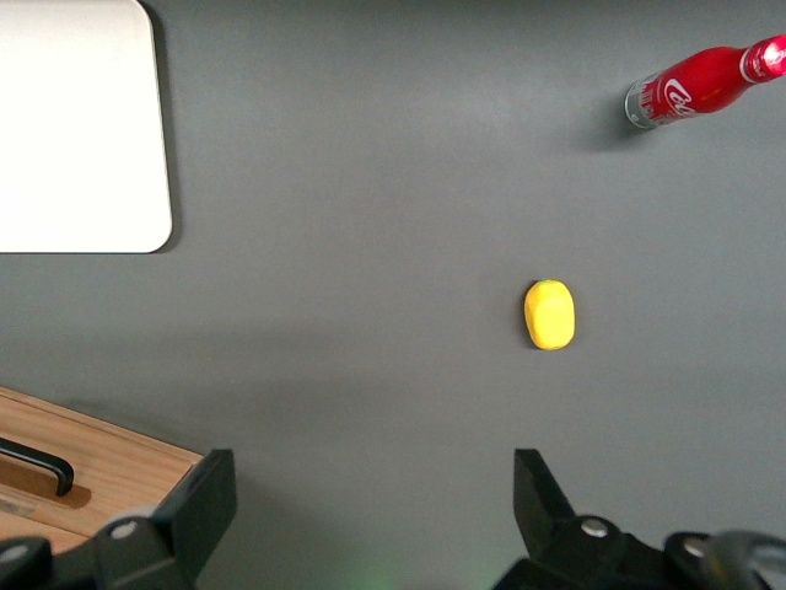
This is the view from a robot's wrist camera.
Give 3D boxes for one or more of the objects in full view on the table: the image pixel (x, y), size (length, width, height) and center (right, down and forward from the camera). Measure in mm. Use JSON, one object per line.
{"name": "yellow oval object", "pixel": [548, 306], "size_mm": [75, 52, 42], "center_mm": [171, 20, 528]}

